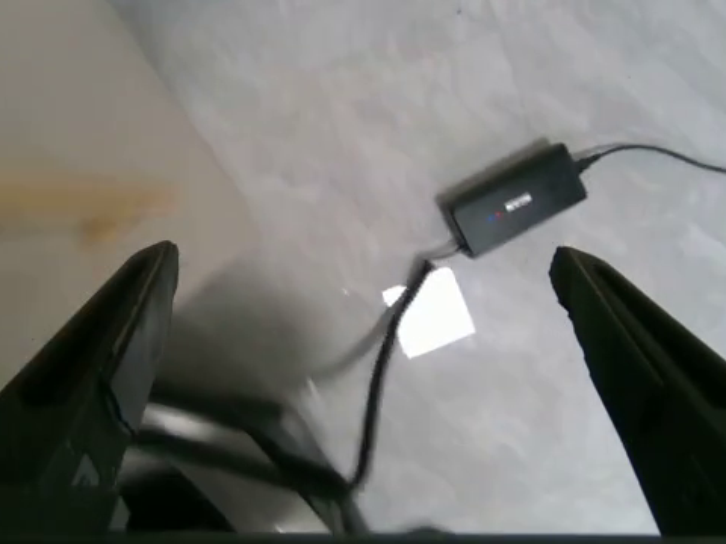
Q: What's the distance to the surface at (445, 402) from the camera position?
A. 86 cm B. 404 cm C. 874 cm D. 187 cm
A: A.
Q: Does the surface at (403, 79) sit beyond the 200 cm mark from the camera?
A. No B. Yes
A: A.
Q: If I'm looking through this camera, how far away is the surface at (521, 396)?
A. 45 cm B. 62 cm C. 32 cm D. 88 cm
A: D.
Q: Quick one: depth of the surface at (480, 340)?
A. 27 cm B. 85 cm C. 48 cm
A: B.
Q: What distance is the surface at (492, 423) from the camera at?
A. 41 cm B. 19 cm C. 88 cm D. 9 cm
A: C.
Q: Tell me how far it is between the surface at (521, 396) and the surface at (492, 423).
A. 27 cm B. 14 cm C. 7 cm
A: C.
